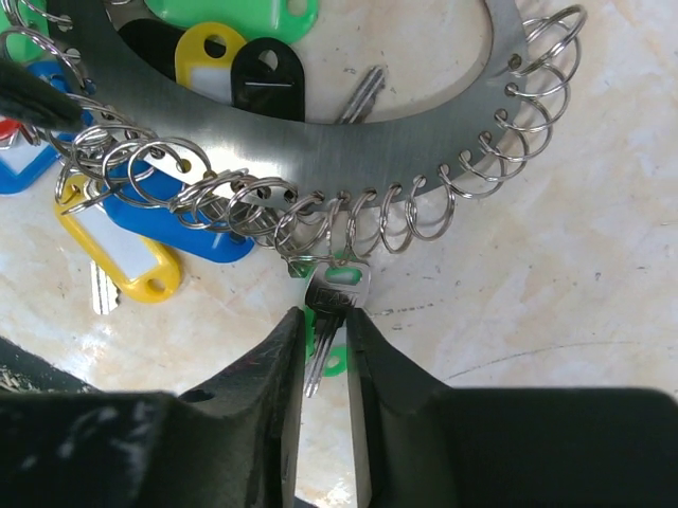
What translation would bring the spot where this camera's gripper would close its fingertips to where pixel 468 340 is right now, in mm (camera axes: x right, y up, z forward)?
(55, -12, 13)

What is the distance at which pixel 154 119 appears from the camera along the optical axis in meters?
0.12

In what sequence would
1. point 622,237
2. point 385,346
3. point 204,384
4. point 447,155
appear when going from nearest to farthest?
point 204,384, point 385,346, point 447,155, point 622,237

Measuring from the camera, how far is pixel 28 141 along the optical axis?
12.4 centimetres

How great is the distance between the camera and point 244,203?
125 mm

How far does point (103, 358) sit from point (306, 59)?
0.13 meters

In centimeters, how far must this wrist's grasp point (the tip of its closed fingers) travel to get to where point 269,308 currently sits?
2.2

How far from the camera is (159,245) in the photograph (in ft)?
0.46

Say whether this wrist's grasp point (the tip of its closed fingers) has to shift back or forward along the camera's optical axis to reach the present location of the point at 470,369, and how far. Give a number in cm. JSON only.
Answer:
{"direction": "forward", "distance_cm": 1.8}

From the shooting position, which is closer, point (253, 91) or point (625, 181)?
point (253, 91)

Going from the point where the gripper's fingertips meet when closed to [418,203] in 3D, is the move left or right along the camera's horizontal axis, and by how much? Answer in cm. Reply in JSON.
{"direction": "right", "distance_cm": 3.1}

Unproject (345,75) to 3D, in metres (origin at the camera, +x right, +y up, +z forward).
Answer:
(0.002, 0.056, 0.126)

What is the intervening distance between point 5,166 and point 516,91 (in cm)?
16.1

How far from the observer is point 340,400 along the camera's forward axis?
0.17 m

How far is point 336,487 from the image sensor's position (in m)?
0.19

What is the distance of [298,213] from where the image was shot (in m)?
0.13

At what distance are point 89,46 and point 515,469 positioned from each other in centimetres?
13.3

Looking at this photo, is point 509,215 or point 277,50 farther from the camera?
point 509,215

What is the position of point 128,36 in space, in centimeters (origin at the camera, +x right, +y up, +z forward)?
(-5.8, 6.1, 11.3)

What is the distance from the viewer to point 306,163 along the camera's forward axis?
125mm

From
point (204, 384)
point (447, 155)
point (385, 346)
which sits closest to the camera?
point (204, 384)

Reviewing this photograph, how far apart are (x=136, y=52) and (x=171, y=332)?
0.309 feet

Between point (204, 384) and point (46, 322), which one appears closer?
point (204, 384)

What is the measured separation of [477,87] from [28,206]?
149mm

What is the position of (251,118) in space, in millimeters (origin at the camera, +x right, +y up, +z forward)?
(-25, 41, 120)

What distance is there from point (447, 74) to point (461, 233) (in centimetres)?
5.3

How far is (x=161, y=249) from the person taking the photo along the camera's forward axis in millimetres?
139
